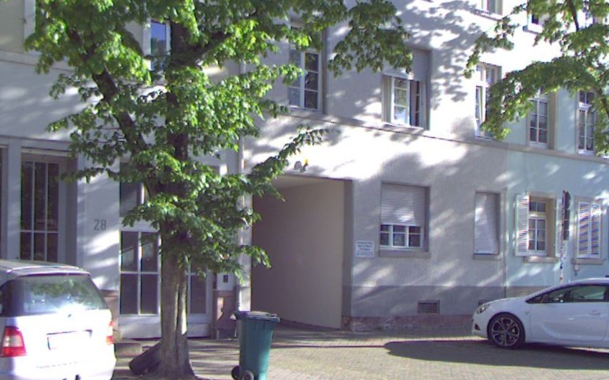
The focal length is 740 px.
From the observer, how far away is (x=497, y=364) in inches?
467

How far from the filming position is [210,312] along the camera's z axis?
1517 cm

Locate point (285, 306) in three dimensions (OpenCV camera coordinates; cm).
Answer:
(-52, 298, 1938)

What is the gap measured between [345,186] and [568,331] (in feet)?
19.0

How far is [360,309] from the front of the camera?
57.3ft

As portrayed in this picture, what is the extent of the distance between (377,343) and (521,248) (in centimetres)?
854

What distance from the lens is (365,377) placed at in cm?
1021

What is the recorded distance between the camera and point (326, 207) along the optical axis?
717 inches

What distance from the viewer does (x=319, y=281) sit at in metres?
18.3

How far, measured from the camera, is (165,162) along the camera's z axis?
9.74 m

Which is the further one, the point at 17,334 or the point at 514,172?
the point at 514,172

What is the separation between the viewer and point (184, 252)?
30.8ft

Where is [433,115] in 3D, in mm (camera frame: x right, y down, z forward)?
(3217, -1771, 19274)

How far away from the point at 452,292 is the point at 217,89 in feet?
39.9

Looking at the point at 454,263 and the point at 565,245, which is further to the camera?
the point at 565,245

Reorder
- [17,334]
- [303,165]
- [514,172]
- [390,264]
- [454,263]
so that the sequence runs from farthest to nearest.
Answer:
[514,172] → [454,263] → [390,264] → [303,165] → [17,334]

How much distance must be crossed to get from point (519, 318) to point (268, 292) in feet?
24.2

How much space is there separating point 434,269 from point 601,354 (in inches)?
231

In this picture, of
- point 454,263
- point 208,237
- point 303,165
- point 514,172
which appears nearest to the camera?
point 208,237

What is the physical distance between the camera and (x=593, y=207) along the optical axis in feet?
75.4

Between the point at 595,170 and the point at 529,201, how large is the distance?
219cm

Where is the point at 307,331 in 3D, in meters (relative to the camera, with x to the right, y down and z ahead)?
(0.04, 2.82, 15.21)

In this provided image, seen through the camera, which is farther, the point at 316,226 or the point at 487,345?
the point at 316,226
